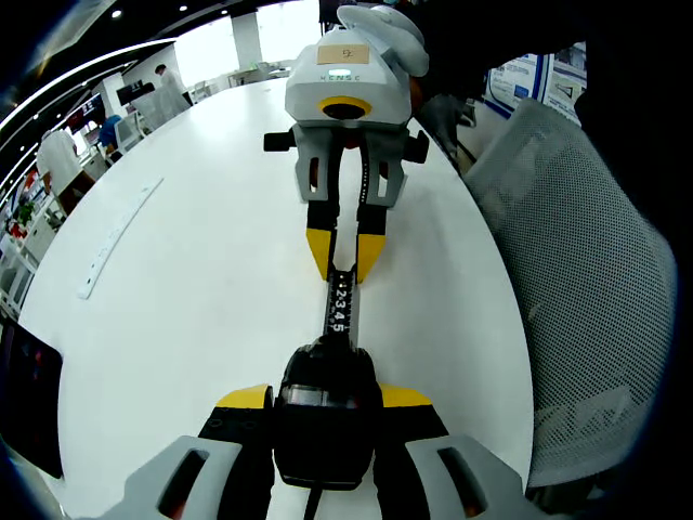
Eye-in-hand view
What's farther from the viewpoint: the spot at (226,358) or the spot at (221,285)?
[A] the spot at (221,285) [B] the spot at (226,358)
[A]
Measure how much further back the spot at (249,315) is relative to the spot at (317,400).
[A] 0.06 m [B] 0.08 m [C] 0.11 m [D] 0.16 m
[C]
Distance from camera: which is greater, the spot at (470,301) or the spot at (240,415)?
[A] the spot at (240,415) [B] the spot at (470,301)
[B]
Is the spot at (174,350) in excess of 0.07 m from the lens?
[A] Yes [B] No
[A]
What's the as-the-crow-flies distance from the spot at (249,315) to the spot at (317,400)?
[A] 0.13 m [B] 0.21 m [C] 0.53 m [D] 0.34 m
[A]
